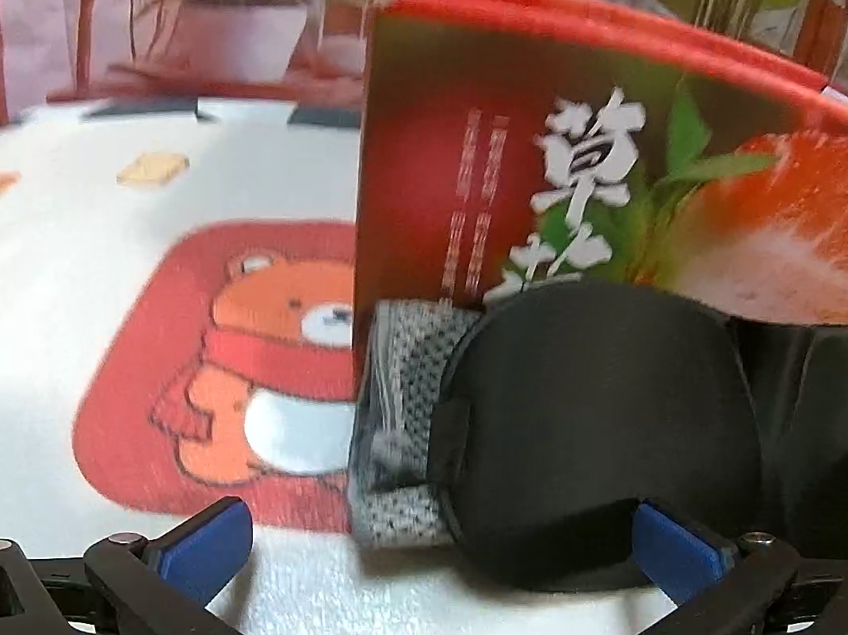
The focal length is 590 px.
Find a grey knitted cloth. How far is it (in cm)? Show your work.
Pixel: (413, 337)
Edge pixels: (393, 547), (426, 301)
Apparent size = sqrt((426 - 393)**2 + (547 - 301)**2) = 248 px
True size ~ 7.5 cm
Depth = focal length * true size / apparent size = 590 * 7.5 / 248 = 17.8 cm
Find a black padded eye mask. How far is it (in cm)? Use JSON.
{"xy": [585, 401], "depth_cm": 15.4}
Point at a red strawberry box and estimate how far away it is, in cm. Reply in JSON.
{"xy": [545, 137], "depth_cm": 15.3}
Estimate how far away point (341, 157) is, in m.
0.388
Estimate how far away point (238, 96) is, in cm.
61.4
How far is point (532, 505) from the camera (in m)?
0.151
